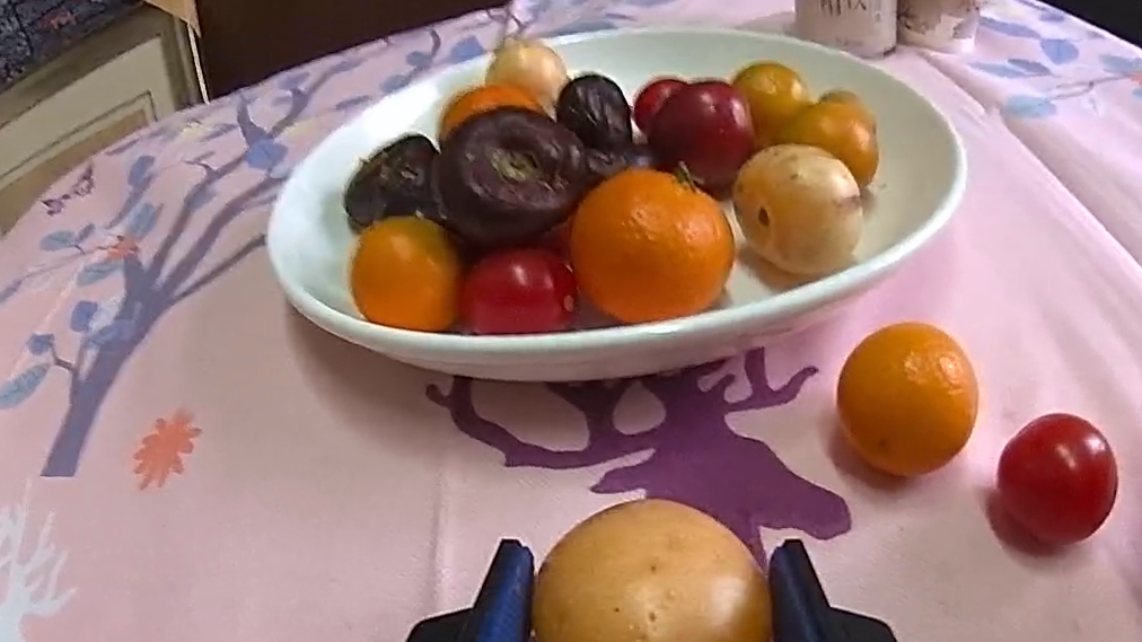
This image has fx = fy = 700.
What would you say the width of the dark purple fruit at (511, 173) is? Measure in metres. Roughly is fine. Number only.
0.04
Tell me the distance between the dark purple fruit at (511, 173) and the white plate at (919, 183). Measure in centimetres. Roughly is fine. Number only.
14
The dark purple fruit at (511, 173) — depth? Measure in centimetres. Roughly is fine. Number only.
18
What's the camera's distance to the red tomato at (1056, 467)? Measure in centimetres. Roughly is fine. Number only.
14
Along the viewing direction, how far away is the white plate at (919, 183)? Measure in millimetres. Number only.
223
